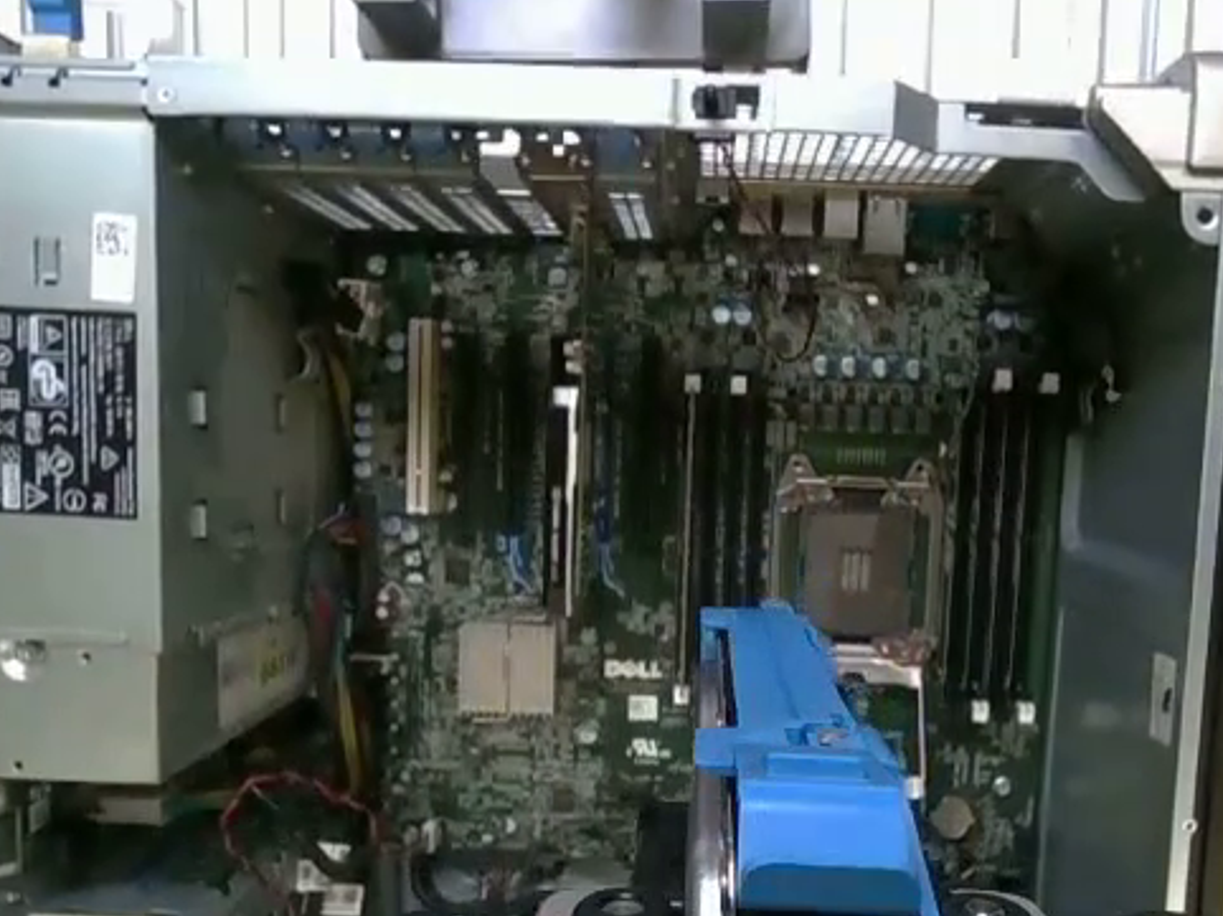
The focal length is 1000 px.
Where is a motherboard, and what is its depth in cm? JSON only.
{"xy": [612, 437], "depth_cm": 45.1}
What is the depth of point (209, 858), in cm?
37.8
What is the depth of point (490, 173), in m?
0.343
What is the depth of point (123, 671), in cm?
31.7
